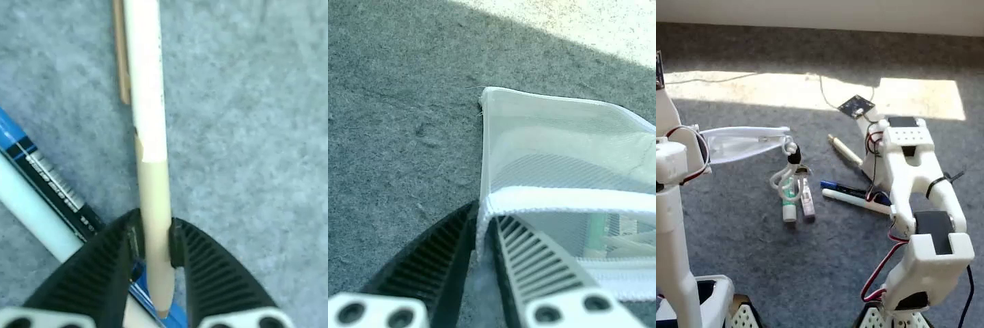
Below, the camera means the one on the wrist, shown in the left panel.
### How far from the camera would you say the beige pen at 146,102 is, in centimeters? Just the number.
10

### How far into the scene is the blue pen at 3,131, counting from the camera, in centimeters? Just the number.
11

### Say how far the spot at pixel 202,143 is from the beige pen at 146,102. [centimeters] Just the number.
3

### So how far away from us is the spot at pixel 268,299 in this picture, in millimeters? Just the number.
80

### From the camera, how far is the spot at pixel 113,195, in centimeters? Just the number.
13

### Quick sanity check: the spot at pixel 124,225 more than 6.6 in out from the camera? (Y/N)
N

